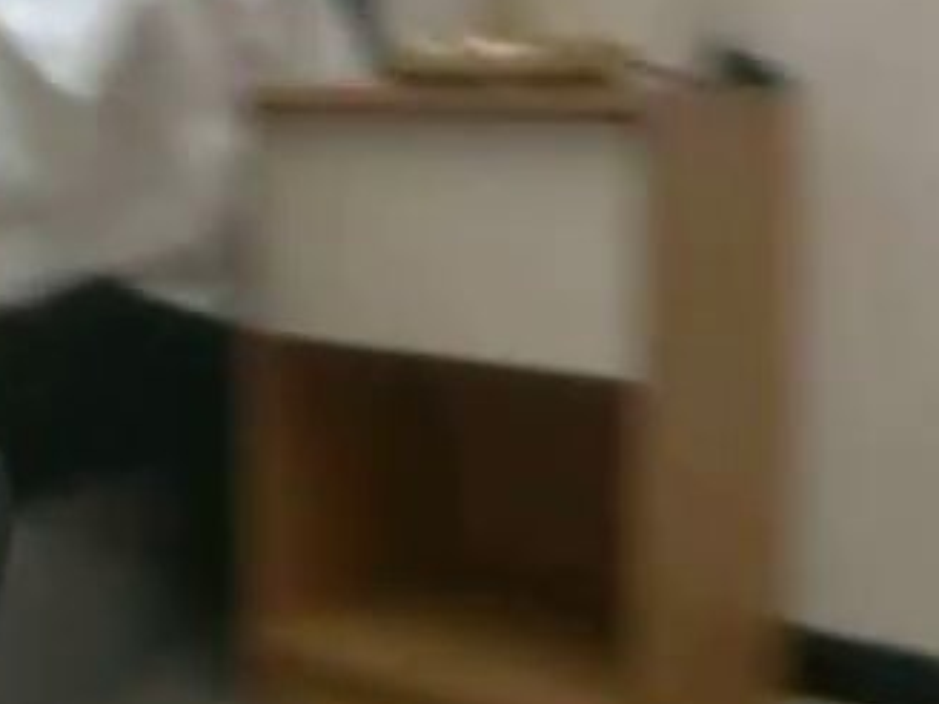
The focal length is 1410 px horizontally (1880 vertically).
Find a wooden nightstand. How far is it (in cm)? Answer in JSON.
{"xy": [516, 293], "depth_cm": 109.8}
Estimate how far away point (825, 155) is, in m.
1.30
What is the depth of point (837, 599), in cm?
132.6
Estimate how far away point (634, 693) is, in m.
1.08
